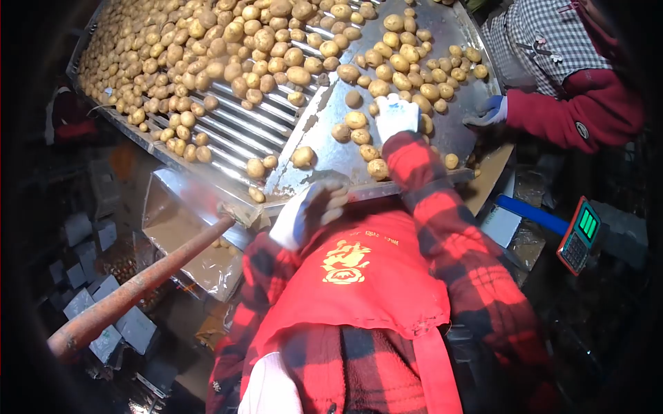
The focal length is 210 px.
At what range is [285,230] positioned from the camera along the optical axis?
0.355 metres

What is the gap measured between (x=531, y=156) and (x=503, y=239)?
0.593 meters

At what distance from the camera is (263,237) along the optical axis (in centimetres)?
35.6

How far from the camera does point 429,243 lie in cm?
30.6

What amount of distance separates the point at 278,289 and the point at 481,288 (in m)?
0.305

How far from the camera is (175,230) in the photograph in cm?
75.7

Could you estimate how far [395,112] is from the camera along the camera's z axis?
0.382m

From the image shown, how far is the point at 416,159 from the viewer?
329 millimetres

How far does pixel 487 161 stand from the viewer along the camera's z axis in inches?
25.71

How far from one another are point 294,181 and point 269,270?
0.795 feet

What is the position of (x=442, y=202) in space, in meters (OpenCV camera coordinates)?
(0.157, -0.001, 0.294)

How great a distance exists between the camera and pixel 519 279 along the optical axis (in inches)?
31.09

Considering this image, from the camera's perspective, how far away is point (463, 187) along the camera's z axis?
71.7cm

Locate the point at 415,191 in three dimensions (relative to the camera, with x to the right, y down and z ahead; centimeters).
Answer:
(12.7, -1.8, 33.4)

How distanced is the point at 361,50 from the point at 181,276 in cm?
108.8

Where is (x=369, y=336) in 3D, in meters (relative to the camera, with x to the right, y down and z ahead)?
(0.026, 0.116, 0.157)
